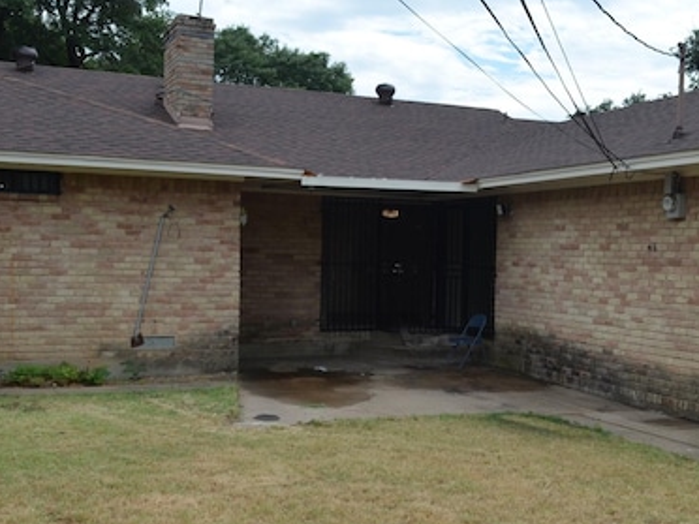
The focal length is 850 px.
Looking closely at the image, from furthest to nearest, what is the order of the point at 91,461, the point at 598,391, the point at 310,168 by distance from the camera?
the point at 310,168 > the point at 598,391 > the point at 91,461

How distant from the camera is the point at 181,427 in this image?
7896 mm

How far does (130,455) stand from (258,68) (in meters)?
29.5

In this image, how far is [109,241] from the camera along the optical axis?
1054cm

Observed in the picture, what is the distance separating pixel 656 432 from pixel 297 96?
10023 millimetres

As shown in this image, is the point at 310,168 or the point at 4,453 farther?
the point at 310,168

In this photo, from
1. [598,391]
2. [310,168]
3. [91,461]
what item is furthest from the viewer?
[310,168]

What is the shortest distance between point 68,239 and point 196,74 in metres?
3.29

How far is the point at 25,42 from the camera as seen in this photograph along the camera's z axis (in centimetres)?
2605

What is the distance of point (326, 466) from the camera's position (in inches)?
252

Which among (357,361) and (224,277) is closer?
(224,277)

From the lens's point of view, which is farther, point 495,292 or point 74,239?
point 495,292

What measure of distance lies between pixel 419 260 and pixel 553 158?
4.62 meters

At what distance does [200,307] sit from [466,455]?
200 inches

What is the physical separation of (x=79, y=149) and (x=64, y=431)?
3.74 m

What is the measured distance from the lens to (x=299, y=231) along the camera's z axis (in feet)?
46.5

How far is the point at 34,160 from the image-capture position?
382 inches

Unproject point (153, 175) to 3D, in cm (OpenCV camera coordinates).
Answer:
(-238, -105, 1057)

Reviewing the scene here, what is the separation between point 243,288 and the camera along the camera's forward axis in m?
13.8

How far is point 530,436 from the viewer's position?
7743 mm

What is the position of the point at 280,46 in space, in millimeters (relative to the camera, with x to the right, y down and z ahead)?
(-2934, -9360, 37426)

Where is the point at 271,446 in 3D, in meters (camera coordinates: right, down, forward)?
(-0.65, 1.55, 7.13)

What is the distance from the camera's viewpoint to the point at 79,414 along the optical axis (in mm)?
8378
